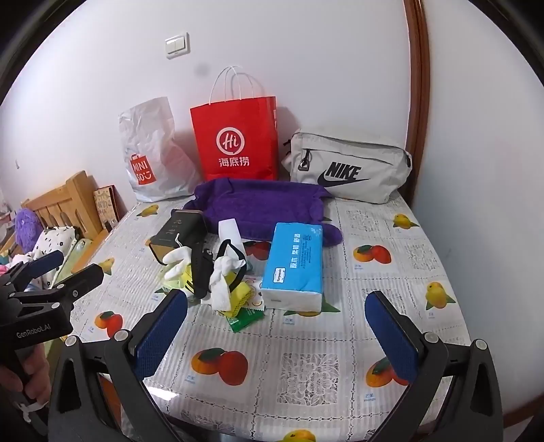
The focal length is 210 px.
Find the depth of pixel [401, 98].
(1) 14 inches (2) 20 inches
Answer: 2
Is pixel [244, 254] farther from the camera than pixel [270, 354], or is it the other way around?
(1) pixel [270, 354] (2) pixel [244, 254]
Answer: 2
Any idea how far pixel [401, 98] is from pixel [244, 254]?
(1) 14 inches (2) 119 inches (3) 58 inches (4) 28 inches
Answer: 4
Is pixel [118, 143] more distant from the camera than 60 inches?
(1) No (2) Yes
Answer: 1
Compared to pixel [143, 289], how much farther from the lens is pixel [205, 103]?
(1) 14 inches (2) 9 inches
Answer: 2
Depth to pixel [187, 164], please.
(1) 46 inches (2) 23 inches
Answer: 2
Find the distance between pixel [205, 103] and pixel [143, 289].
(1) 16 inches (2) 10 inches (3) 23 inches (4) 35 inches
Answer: 3
